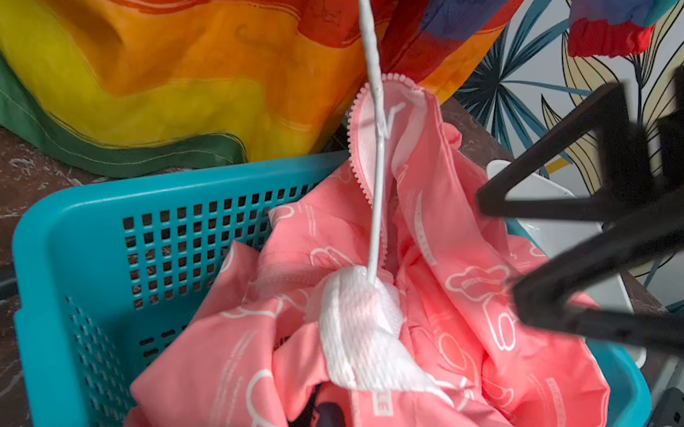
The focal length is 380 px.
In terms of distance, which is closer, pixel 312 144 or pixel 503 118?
pixel 312 144

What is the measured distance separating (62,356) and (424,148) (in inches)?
7.98

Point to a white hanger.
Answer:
(379, 120)

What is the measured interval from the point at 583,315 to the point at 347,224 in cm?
15.4

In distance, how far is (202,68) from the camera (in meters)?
0.27

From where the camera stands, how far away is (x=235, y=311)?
143 mm

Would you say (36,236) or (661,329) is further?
(36,236)

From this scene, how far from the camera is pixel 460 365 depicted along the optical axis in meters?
0.19

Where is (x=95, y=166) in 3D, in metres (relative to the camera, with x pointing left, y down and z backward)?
(0.205, -0.036, -0.305)

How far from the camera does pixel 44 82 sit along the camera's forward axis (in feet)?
0.82

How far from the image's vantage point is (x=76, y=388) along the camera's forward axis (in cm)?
14.4

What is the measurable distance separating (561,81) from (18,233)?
752mm

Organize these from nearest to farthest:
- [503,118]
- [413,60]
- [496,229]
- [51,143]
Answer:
1. [496,229]
2. [413,60]
3. [51,143]
4. [503,118]

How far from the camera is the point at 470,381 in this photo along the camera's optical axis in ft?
0.62

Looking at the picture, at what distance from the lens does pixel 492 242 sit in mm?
219

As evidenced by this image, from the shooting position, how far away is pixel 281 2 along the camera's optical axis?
0.901ft

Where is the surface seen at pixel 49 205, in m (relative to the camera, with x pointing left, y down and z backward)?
(0.152, -0.004, -0.188)

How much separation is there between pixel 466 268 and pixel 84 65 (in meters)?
0.26
